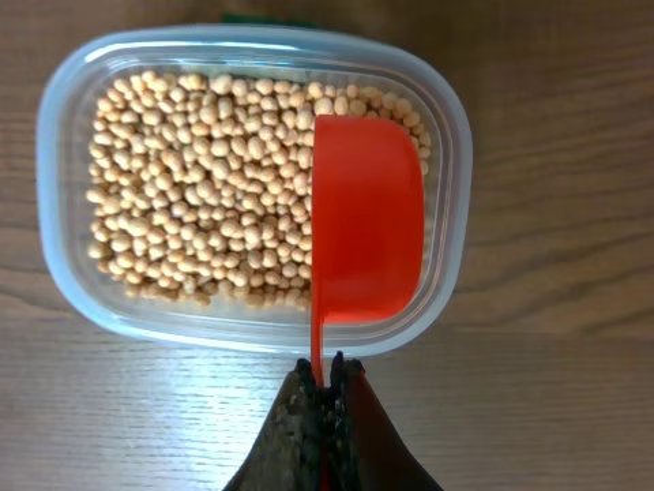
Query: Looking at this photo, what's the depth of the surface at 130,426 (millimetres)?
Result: Roughly 260 mm from the viewpoint.
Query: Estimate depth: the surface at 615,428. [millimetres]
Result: The surface at 615,428 sits about 256 mm away.
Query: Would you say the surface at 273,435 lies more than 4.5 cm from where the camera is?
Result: yes
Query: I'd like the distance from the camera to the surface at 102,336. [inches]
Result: Around 9.8 in.
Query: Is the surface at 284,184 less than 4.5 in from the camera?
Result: no
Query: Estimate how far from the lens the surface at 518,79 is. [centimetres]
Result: The depth is 22.0 cm.
